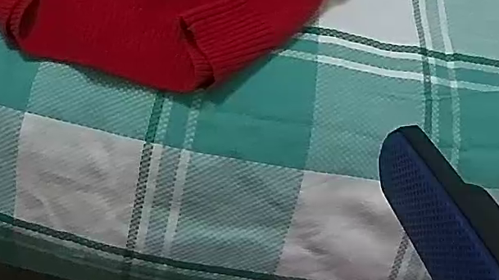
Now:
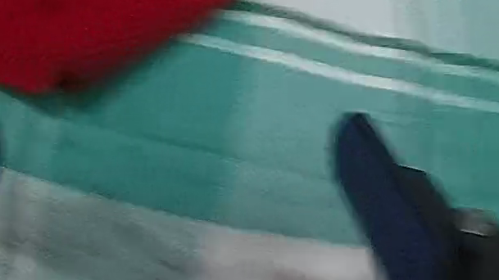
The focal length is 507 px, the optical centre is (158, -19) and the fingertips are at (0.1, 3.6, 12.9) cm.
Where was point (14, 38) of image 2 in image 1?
[165, 57]
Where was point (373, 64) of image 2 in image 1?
[402, 63]
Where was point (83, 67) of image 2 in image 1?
[213, 74]
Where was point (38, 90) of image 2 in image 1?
[187, 91]
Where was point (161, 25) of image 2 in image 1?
[262, 44]
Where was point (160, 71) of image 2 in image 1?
[261, 74]
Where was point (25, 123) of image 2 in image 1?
[173, 113]
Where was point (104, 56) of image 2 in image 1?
[227, 65]
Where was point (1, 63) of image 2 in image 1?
[160, 75]
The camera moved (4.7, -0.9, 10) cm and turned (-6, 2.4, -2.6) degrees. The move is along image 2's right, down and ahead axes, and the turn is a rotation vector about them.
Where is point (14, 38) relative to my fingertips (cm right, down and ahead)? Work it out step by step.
In image 1: (165, 57)
Lens distortion: small
Corrected for the turn = (165, 57) rotated by (6, -2.4, 2.6) degrees = (142, 3)
Disparity in x = 142 − 14 = 128 px
Pixels from centre = 142 − 158 = -16 px
Depth = (focal length × move right − pixels from centre × move ahead) ÷ disparity = (507 × 4.7 − (-16) × 10) ÷ 128 = (2382.9 − (-160)) ÷ 128 = 2542.9 ÷ 128 = 19.9 cm
Right of the camera ≈ -5.8 cm
Down from the camera ≈ 2.3 cm
Offset = (right, down, depth) − fingertips = (-5.8, 2.3, 19.9) − (0.1, 3.6, 12.9) = (-5.9, -1.3, 7.0) cm
Would the fingertips close on that exact spot? no
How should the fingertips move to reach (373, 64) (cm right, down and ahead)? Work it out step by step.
In image 1: (402, 63)
Lens distortion: too large to triangulate
Depth ≈ 21.5 cm
Right of the camera ≈ 9.8 cm
Down from the camera ≈ 3.8 cm
Offset = (right, down, depth) − fingertips = (9.8, 3.8, 21.5) − (0.1, 3.6, 12.9) = (9.7, 0.2, 8.6) cm
Would the fingertips close on that exact spot? no
